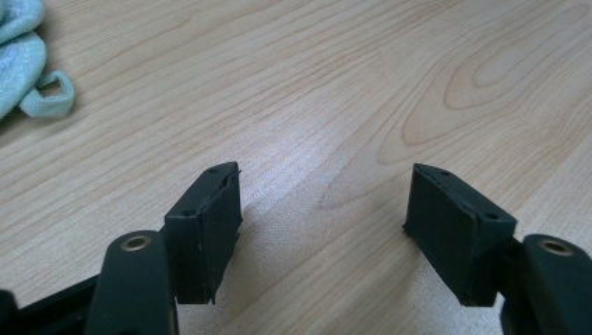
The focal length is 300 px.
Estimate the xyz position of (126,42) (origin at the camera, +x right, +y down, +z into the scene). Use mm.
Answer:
(-87, -65, 155)

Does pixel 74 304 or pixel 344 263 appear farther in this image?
pixel 344 263

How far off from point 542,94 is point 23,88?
22.5 centimetres

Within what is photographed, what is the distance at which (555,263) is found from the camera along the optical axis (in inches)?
2.23

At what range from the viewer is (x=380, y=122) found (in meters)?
0.129

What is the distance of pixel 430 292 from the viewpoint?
0.312ft

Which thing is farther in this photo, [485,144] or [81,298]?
[485,144]

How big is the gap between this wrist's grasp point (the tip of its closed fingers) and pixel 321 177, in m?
0.004

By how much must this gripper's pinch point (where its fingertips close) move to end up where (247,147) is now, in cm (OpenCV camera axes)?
(-2.9, -1.6, 0.9)

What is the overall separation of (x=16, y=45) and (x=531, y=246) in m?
0.202

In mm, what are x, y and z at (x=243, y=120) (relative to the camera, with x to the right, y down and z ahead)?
(-22, -20, 129)

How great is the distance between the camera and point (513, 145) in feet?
0.405

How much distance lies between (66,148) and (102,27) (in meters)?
0.079

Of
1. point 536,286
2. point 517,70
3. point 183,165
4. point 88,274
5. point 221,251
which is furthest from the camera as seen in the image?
point 517,70

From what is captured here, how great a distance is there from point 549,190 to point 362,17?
4.77 inches

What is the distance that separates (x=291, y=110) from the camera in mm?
132

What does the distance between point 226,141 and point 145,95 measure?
47 millimetres

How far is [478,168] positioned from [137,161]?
13.4 centimetres

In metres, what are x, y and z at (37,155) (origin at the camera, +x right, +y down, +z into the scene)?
(-0.104, -0.005, 0.120)

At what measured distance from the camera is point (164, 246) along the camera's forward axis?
6.4 cm

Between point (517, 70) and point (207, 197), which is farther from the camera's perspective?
point (517, 70)

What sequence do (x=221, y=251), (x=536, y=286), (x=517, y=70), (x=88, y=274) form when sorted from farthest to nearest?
1. (x=517, y=70)
2. (x=88, y=274)
3. (x=221, y=251)
4. (x=536, y=286)

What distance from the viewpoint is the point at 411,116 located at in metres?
0.131

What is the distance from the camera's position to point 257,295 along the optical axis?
3.72 inches

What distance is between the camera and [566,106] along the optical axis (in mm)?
134

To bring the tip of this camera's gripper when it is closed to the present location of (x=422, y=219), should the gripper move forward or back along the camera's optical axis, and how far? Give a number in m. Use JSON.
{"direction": "back", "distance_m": 0.029}

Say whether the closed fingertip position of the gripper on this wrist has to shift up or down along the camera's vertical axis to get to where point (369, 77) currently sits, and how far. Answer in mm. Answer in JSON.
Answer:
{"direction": "up", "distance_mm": 50}
